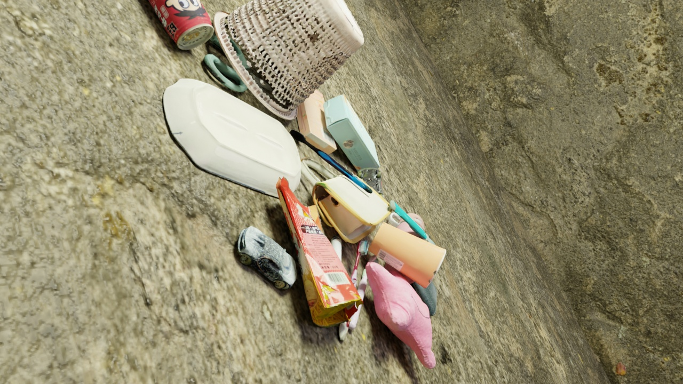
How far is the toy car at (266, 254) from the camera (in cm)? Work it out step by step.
Edges: (238, 237), (296, 279)
Actual span ≈ 9.3 cm
Apparent span = √((296 − 238)² + (279 − 237)²) = 72 px
Focal length ≈ 490 px
Depth = focal length × actual span ÷ apparent span = 490 × 9.3 ÷ 72 = 63.3 cm
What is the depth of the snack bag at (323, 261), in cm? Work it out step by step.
Edges: (284, 177), (325, 327)
Actual span ≈ 22.6 cm
Apparent span = √((325 − 284)² + (327 − 177)²) = 156 px
Depth = focal length × actual span ÷ apparent span = 490 × 22.6 ÷ 156 = 71.0 cm
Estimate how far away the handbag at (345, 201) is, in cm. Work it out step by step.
Edges: (301, 160), (375, 229)
Actual span ≈ 18.3 cm
Apparent span = √((375 − 301)² + (229 − 160)²) = 101 px
Depth = focal length × actual span ÷ apparent span = 490 × 18.3 ÷ 101 = 88.8 cm
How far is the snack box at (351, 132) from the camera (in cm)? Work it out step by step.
Edges: (330, 98), (373, 169)
Actual span ≈ 17.4 cm
Apparent span = √((373 − 330)² + (169 − 98)²) = 83 px
Depth = focal length × actual span ÷ apparent span = 490 × 17.4 ÷ 83 = 102.7 cm
